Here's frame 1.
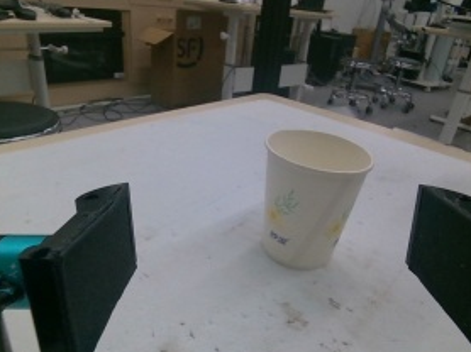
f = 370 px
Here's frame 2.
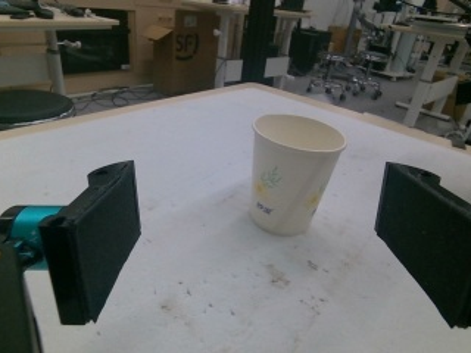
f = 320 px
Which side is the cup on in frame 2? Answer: Right
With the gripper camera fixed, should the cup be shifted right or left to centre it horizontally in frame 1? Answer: Left
